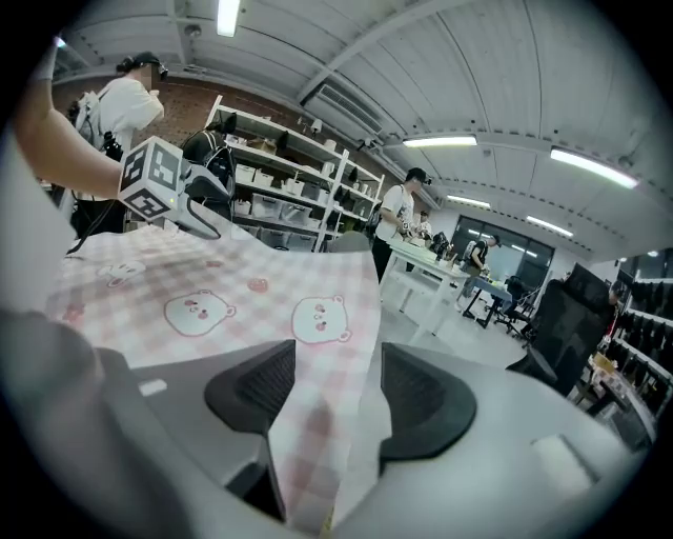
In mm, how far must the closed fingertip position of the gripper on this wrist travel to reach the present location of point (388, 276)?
1378

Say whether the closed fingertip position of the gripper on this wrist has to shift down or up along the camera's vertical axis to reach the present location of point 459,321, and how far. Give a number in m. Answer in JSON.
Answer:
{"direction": "down", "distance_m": 0.847}

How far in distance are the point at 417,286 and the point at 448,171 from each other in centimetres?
375.9

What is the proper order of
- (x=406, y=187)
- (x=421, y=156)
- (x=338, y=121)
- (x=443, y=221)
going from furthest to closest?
1. (x=443, y=221)
2. (x=421, y=156)
3. (x=338, y=121)
4. (x=406, y=187)

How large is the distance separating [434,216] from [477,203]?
2.08 metres

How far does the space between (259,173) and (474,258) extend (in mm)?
3686

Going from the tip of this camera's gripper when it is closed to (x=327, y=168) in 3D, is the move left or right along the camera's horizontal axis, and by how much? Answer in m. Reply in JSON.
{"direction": "left", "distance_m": 0.179}

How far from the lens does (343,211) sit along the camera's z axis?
2.77 meters

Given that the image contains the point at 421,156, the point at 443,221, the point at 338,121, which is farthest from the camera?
the point at 443,221

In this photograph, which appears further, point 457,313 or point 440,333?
point 457,313

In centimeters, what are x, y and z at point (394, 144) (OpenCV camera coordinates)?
(114.7, -250.1, 269.5)

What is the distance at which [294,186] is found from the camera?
85.71 inches

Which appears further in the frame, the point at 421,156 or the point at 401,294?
the point at 421,156

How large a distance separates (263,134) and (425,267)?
8.897ft

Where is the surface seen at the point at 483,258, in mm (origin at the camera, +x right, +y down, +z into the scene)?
(2640, -147, 2317)

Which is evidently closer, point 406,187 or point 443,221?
point 406,187

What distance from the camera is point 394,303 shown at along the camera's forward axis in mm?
2149

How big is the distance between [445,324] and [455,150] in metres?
3.13

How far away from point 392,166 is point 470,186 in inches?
83.99

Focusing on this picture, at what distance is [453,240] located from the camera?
482.2 centimetres

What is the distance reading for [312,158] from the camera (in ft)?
8.55

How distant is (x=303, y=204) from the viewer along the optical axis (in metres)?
2.58

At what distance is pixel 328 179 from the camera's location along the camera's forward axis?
7.660 ft

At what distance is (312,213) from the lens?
2717 millimetres

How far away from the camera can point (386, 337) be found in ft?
4.57

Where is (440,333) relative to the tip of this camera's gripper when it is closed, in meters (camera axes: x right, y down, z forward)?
(1.254, 0.771, 1.576)

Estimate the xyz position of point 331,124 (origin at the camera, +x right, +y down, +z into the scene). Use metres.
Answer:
(-0.136, -2.657, 2.392)
